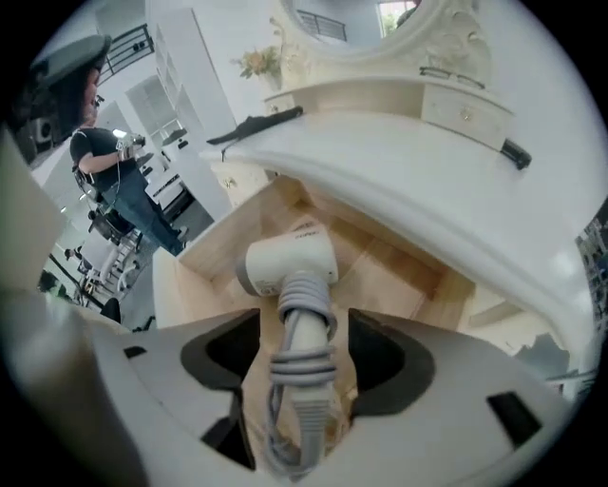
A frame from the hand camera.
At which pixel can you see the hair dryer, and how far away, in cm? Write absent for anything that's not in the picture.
(x=289, y=261), 14 centimetres
